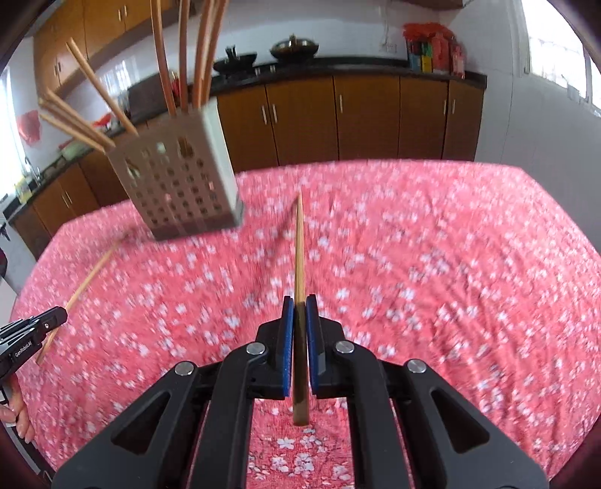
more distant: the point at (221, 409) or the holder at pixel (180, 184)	The holder at pixel (180, 184)
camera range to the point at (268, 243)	23.8 cm
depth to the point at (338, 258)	21.3 cm
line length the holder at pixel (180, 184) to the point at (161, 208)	4.5 cm
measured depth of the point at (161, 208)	23.3 cm
